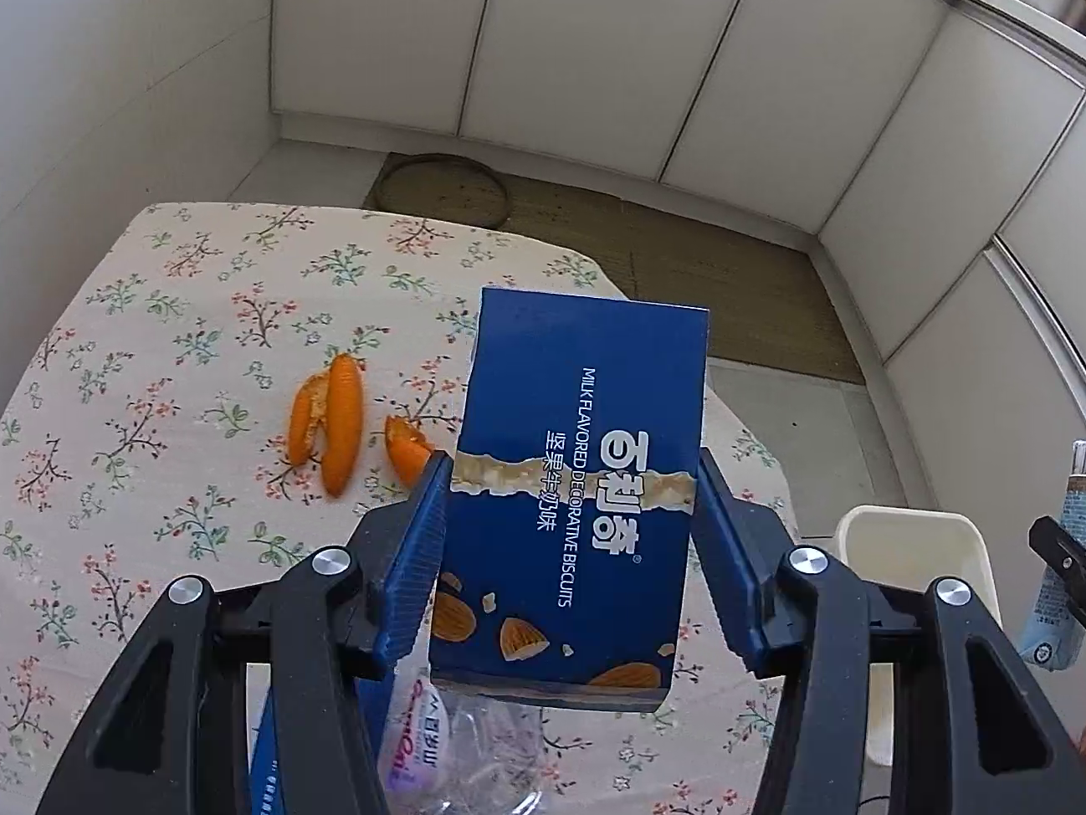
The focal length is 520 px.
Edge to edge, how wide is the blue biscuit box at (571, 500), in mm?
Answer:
52
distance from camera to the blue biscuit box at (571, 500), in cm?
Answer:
10
